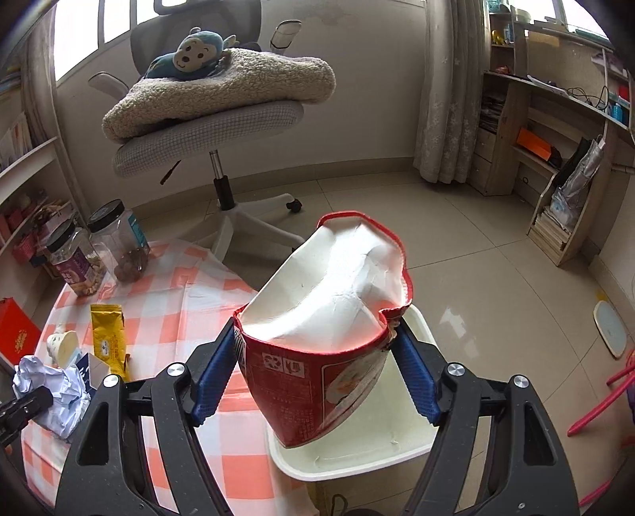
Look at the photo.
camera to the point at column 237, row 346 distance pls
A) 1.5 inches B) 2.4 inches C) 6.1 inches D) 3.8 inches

D)

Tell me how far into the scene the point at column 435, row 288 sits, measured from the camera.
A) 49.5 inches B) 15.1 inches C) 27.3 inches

C)

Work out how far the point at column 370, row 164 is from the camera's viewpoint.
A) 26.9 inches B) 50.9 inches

B)

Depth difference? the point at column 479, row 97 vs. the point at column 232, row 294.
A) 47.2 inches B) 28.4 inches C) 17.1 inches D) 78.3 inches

C)

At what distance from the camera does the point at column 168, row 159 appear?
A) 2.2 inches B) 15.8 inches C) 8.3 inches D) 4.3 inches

B)

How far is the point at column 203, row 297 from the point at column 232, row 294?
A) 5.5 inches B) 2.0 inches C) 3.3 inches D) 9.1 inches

B)

